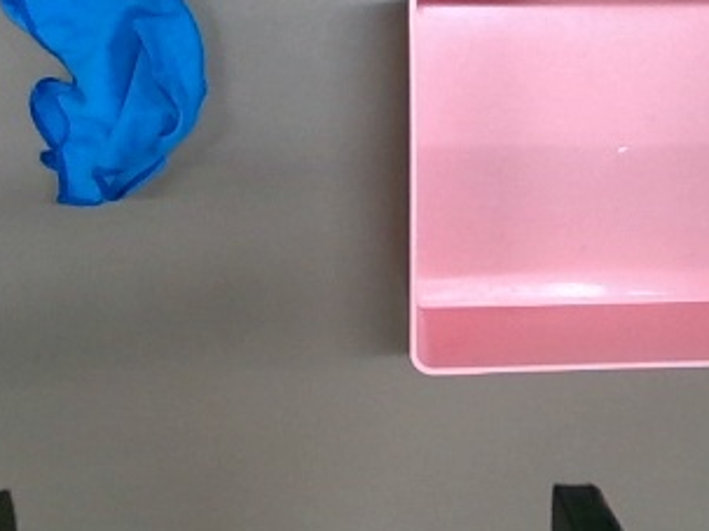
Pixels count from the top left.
Checking: how far is the surface at [387, 478] from my camera right now? Report lengths in centimeters.
Roughly 70.0cm
Please give distance of the surface at [464, 258] from the surface at [43, 307]. Report lengths in centimeters.
Roughly 30.6cm
From the camera, how far is the surface at [644, 270]? Report lengths in centimeters.
Roughly 65.9cm
Please estimate how far the surface at [644, 270] lies from the surface at [646, 375]. Report lengths in centimeters.
Roughly 8.1cm
depth from camera for the surface at [164, 384]
Report lengths in centimeters.
Roughly 67.6cm
Give the depth of the surface at [646, 375] relative to the camera. Report lengths in centimeters.
Roughly 68.2cm
What distance separates the surface at [387, 478] from the surface at [164, 384]? Report lengths in centimeters.
Roughly 18.1cm
Depth reading at the surface at [464, 258]? Report lengths in centimeters.
Roughly 65.3cm
